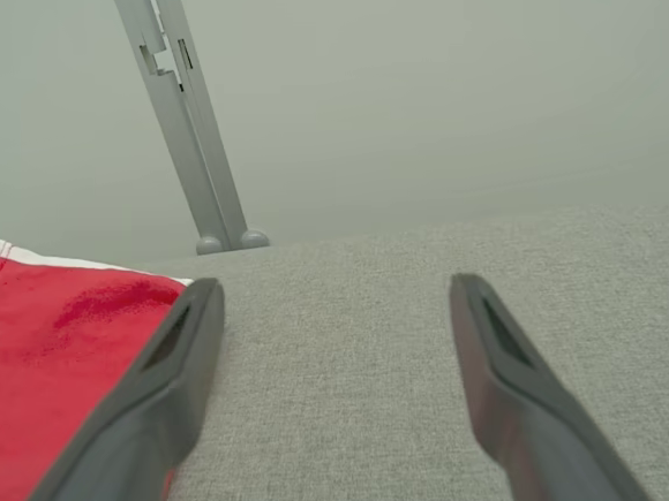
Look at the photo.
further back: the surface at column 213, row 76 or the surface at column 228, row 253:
The surface at column 213, row 76.
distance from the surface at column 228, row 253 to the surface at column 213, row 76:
31 cm.
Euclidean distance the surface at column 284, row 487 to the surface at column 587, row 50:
59 cm.
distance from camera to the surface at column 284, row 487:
25 cm.
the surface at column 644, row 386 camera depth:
26 cm.
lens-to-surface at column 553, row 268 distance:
36 cm.
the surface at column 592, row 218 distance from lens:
42 cm.
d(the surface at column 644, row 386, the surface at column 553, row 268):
11 cm.
